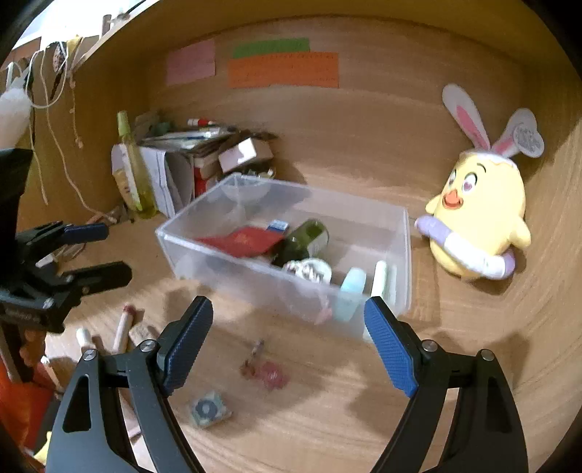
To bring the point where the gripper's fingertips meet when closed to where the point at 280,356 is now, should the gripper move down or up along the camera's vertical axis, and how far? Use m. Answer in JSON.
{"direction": "down", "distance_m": 0.071}

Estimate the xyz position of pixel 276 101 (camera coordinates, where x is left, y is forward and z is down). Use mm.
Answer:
(19, 340, -246)

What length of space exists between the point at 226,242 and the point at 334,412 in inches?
7.88

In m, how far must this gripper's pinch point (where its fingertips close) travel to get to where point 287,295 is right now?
0.065

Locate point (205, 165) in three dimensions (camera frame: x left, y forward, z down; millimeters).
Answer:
(141, 354, -132)

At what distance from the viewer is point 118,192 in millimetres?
426

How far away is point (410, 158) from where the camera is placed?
0.311m

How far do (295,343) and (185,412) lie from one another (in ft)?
0.420

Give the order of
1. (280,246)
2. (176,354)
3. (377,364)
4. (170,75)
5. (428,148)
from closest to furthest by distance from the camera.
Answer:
(176,354) < (377,364) < (280,246) < (428,148) < (170,75)

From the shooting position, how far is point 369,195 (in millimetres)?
382

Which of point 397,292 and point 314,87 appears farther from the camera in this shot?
point 314,87

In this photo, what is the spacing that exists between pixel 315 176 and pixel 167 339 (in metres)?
0.378

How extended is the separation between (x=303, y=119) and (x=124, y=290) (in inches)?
15.29

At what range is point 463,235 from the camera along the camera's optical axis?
200mm

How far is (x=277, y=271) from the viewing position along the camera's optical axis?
0.179 metres

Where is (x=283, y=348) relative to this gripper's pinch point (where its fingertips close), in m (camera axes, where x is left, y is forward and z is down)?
(0.005, 0.070, 0.066)

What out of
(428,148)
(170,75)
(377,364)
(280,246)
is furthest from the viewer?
(170,75)

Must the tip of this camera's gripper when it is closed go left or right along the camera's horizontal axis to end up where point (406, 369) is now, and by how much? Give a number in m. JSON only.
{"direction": "right", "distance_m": 0.040}

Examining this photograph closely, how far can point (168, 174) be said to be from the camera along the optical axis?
1.030 feet

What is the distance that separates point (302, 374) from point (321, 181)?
1.070ft

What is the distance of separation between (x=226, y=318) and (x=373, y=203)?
0.224 meters

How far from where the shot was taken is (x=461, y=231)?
8.00 inches

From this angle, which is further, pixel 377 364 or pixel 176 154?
pixel 176 154

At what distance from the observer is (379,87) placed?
0.866ft

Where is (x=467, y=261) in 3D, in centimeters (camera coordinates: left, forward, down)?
(-19.7, 18.6, 2.2)

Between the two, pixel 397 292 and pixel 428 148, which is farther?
pixel 428 148

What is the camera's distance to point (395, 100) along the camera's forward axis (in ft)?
0.874
